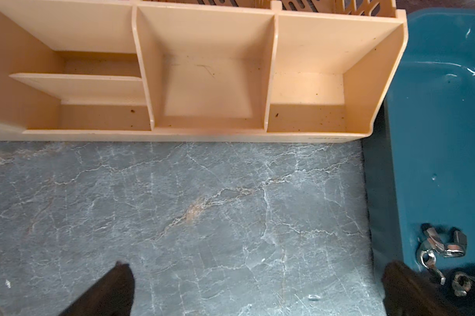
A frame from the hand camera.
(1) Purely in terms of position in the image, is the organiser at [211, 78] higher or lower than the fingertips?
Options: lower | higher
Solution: higher
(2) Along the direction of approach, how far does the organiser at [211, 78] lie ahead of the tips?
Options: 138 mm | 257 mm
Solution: 138 mm
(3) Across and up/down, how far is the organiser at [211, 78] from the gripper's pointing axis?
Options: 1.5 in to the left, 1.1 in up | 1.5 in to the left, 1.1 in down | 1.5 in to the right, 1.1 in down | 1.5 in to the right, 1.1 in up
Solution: 1.5 in to the left, 1.1 in up
